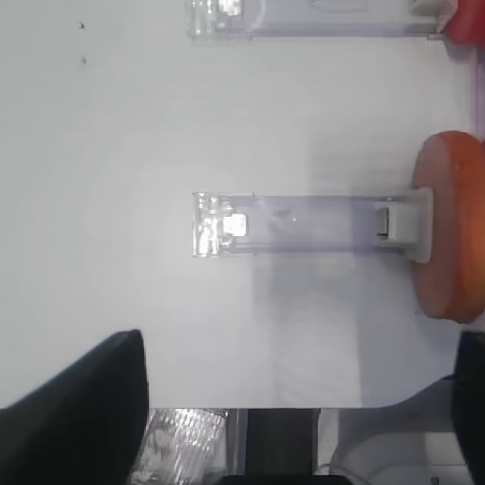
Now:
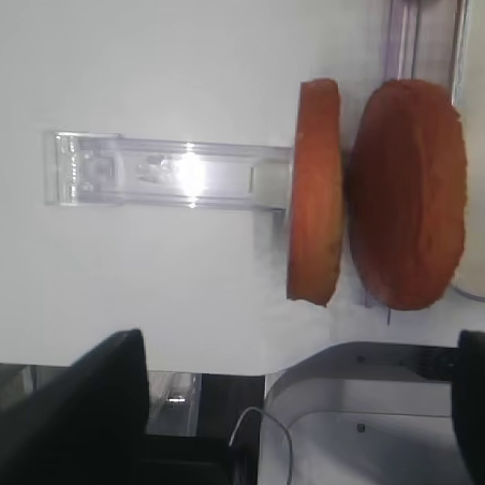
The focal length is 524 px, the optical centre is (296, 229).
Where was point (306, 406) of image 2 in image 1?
[379, 461]
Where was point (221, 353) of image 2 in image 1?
[347, 386]
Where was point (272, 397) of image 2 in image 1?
[342, 456]
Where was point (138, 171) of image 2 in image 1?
[270, 223]
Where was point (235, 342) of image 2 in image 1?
[359, 375]
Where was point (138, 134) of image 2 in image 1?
[270, 192]
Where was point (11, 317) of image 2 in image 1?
[156, 363]
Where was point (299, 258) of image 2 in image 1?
[466, 272]
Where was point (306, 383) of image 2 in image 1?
[376, 438]
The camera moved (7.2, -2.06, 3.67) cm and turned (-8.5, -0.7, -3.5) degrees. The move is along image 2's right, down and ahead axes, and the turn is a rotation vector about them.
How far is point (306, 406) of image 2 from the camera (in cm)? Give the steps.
Same point in image 1: (379, 461)
Lens distortion: small
Corrected for the turn = (379, 461) rotated by (8.5, 0.7, 3.5) degrees = (370, 378)
Parallax in x = 370 - 306 = 64 px
Pixels from centre = 370 - 296 = 74 px
Depth = (focal length * move right - pixels from centre * move ahead) / parallax = (524 * 7.2 - 74 * 3.67) / 64 = (3772.8 - 271.58) / 64 = 3501.22 / 64 = 54.7 cm
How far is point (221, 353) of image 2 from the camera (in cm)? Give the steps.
Same point in image 1: (347, 386)
Lens distortion: small
Corrected for the turn = (347, 386) rotated by (8.5, 0.7, 3.5) degrees = (345, 307)
Parallax in x = 345 - 221 = 124 px
Pixels from centre = 345 - 296 = 49 px
Depth = (focal length * move right - pixels from centre * move ahead) / parallax = (524 * 7.2 - 49 * 3.67) / 124 = (3772.8 - 179.83) / 124 = 3592.97 / 124 = 29.0 cm
